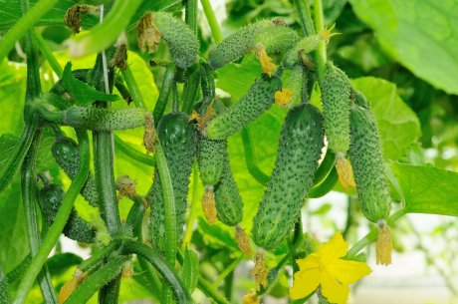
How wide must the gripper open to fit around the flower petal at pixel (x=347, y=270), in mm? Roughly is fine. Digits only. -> 15
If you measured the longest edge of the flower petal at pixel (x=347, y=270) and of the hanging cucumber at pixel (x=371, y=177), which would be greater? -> hanging cucumber
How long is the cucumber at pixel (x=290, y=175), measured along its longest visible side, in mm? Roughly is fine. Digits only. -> 92
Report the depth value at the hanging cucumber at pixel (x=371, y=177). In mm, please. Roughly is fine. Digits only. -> 775
